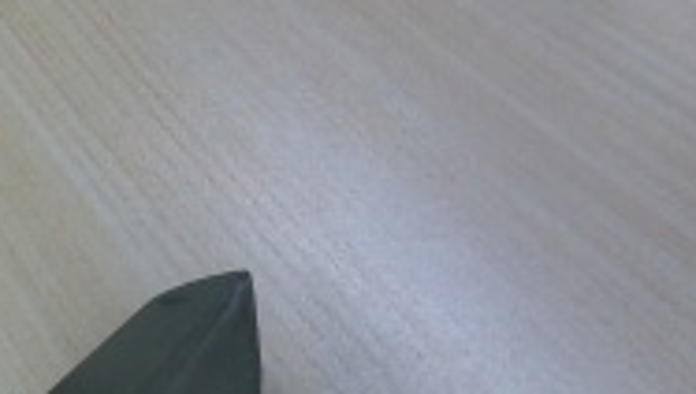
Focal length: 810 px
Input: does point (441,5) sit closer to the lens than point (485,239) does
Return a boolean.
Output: false
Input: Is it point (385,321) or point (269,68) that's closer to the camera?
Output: point (385,321)
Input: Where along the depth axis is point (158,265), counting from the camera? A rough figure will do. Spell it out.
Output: twelve centimetres
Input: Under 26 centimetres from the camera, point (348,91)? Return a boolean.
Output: true
